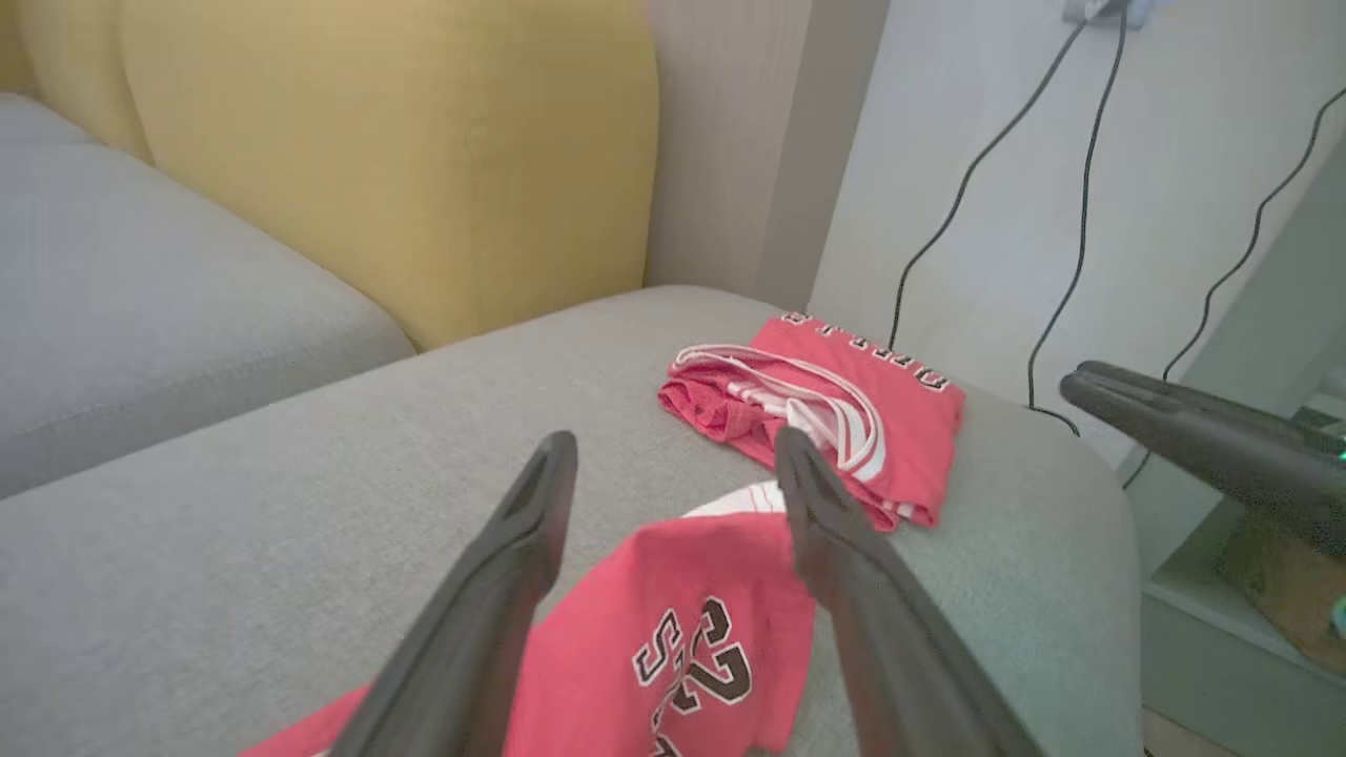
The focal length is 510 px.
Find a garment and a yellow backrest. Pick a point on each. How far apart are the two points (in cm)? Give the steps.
Garment: at (867, 434), depth ≈ 31.1 cm
Yellow backrest: at (417, 133), depth ≈ 47.1 cm
Offset in the image plane ≈ 44.7 cm
Depth offset = 47.1 - 31.1 = 16.0 cm
Total distance = sqrt(offset in the image plane^2 + depth offset^2) = sqrt(44.7^2 + 16.0^2) = 47.5 cm
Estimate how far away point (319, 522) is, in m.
0.231
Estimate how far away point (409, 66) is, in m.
0.451
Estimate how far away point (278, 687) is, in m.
0.169
